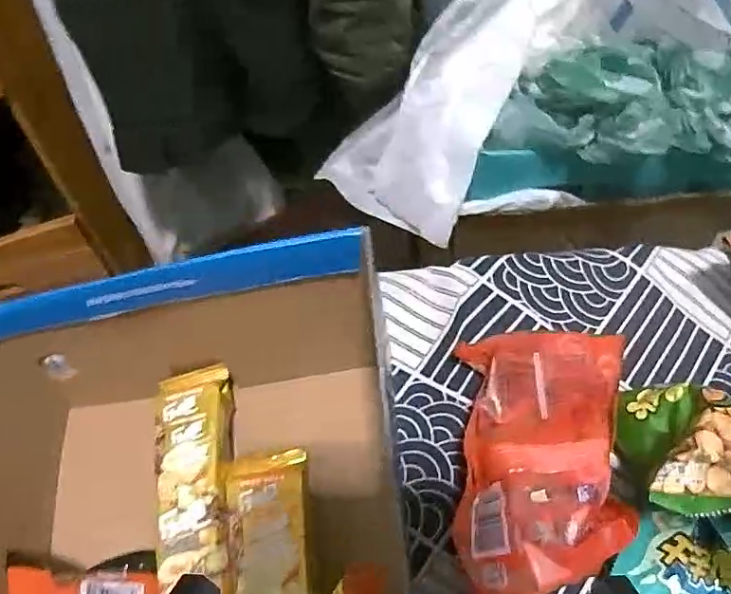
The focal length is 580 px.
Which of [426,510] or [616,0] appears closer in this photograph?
[426,510]

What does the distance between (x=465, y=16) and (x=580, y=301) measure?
256 millimetres

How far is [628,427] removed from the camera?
0.270 m

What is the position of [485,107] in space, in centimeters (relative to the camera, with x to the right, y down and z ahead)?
(9.3, -15.6, 44.7)

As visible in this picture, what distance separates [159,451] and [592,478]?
8.64 inches

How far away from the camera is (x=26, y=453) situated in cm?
29.7

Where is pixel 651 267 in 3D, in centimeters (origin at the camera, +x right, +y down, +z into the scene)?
(18.3, -2.6, 34.6)

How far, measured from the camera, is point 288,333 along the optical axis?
0.303 meters

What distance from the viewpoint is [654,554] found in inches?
9.19

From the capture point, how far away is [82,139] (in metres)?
0.676

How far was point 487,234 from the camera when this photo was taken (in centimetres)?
51.1

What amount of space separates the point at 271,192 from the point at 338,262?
581 mm

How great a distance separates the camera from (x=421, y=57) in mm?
440

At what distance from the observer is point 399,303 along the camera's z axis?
0.354 m

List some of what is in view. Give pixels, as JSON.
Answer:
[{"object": "box", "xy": [376, 394]}]

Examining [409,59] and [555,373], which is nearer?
[555,373]

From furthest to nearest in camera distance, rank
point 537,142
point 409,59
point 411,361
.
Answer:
point 409,59
point 537,142
point 411,361

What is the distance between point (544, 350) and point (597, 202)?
0.817 ft
